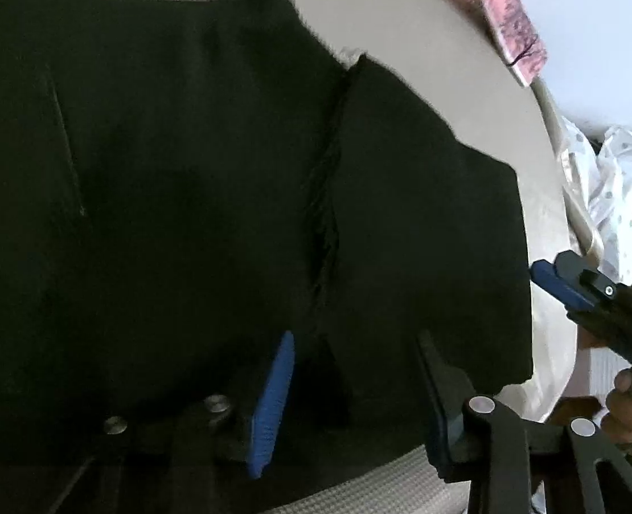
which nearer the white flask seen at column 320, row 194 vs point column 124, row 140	Not found.
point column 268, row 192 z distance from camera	0.141 m.
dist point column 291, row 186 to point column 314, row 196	0.012 m.
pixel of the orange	Not in this picture.
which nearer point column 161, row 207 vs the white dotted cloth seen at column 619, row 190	Point column 161, row 207.
